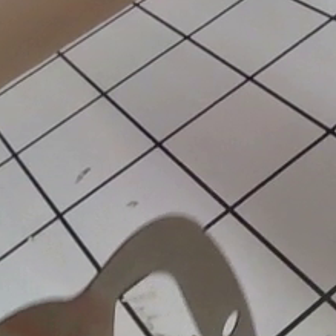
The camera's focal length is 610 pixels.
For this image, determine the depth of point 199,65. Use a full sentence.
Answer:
Point 199,65 appears at a camera distance of 56.4 cm.
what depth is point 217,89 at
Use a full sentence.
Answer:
Relative to the camera, point 217,89 sits at a depth of 53.3 cm.
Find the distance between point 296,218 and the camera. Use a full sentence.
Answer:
The depth at point 296,218 is 41.9 cm.
